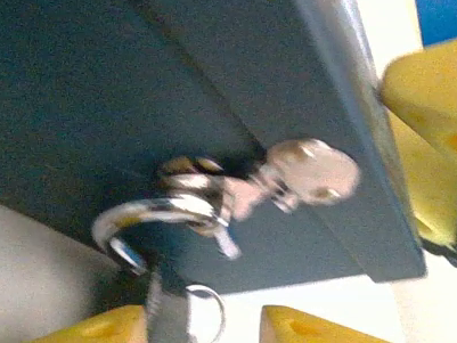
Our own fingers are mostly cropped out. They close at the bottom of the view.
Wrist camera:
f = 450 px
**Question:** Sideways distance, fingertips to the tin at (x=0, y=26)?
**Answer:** 1.0 inches to the left or so.

